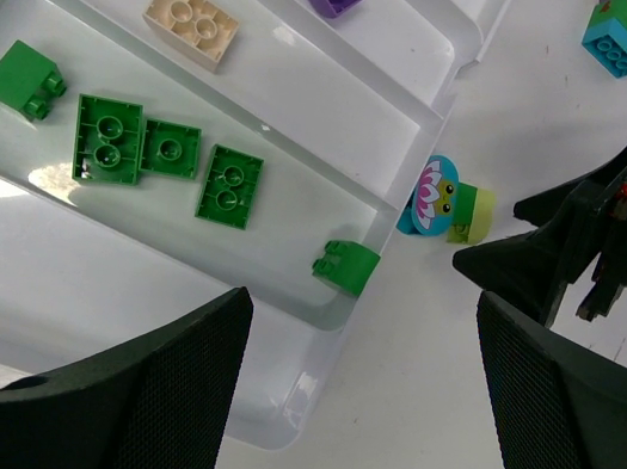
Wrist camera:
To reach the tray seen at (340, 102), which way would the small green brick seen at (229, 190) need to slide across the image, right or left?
right
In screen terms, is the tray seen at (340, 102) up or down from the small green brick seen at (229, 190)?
up
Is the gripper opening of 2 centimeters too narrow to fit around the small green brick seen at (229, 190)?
yes
